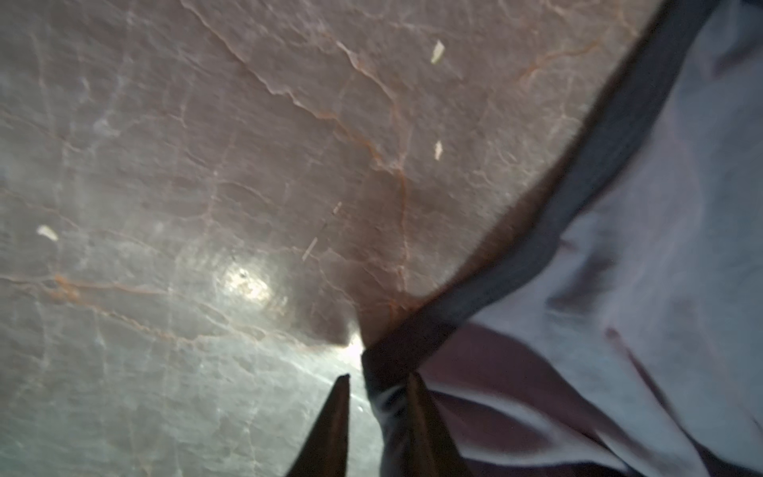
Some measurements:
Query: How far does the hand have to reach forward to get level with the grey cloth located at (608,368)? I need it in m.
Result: 0.015 m.
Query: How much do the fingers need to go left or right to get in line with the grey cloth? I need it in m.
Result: Right 0.098 m.
